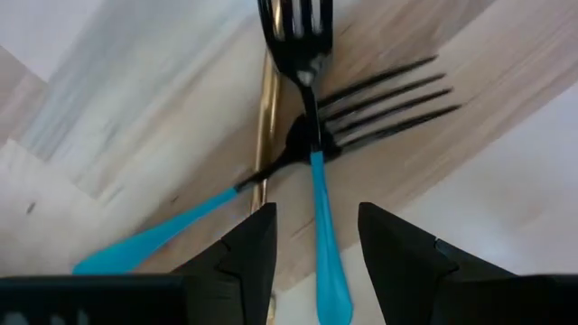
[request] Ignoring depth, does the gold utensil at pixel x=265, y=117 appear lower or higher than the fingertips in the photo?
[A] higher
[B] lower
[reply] A
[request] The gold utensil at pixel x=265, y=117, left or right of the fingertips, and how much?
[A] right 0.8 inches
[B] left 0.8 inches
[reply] B
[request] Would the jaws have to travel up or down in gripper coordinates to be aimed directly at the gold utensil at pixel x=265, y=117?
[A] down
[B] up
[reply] B
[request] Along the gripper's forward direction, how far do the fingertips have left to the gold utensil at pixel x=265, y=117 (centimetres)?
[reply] 1.2 centimetres
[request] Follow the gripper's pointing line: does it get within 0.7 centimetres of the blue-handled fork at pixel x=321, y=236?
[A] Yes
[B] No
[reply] B
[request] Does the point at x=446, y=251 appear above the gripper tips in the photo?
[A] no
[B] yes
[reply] A
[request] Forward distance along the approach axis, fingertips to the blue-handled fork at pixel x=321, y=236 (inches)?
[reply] 0.5 inches
